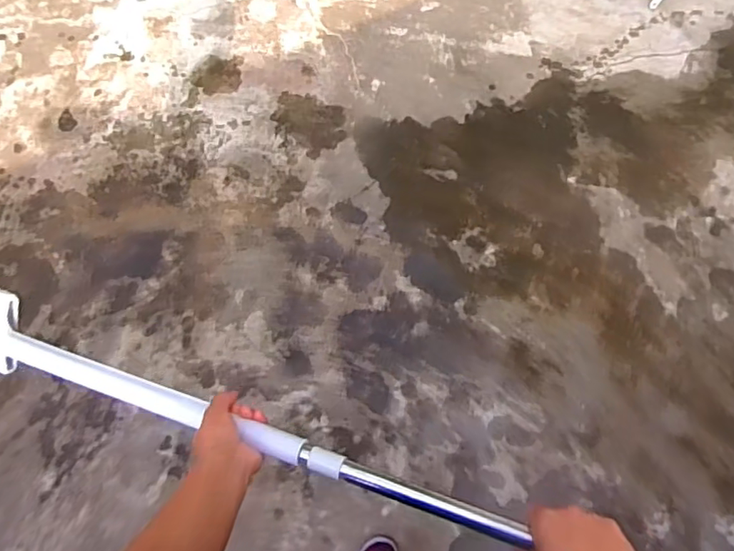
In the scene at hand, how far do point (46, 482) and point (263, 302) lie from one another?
2.156 feet

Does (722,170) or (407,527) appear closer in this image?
(407,527)

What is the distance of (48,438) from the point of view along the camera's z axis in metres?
1.450

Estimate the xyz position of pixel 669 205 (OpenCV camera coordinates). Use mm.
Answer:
(866, -208, 1567)

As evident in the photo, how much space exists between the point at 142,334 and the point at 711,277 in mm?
1541

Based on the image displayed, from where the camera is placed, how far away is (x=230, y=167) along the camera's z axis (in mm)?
1728

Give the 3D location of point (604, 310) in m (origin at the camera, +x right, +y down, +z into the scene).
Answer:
(0.619, 0.082, 1.469)

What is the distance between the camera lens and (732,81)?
5.529 feet

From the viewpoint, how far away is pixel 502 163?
1.667 m

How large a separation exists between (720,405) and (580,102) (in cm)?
93.8

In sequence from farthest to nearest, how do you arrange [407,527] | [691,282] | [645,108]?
[645,108] → [691,282] → [407,527]

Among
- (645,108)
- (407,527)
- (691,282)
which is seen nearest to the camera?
(407,527)

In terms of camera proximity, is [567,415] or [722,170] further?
[722,170]

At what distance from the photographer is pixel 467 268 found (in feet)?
5.119

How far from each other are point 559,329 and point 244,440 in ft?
3.471

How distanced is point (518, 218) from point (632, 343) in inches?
17.26

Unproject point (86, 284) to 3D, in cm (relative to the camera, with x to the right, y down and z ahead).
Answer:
(-80.1, 1.4, 160.7)

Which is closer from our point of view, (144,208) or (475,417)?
(475,417)

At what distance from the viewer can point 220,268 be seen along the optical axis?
1.612 m

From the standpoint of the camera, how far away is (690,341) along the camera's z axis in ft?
4.719

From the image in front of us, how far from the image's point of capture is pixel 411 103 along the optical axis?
1.758 meters

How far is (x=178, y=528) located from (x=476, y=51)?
1.712m

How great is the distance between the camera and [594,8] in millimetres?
1830
